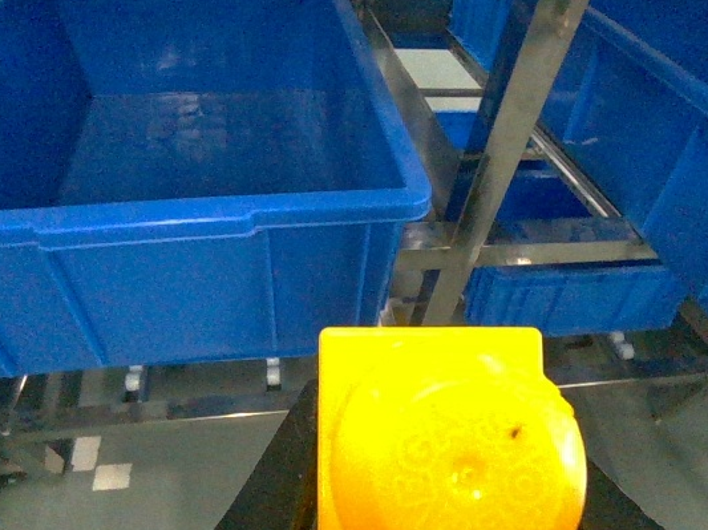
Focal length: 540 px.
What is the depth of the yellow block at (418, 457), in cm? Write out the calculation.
Real span ~ 3.3 cm
Edge pixels: (318, 457), (585, 457)
Apparent span = 585 - 318 = 267 px
Distance from the camera = focal length * real span / apparent span = 540 * 3.3 / 267 = 6.7 cm
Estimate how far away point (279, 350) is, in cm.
43.9
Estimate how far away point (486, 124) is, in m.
0.469
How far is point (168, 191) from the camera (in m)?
0.616
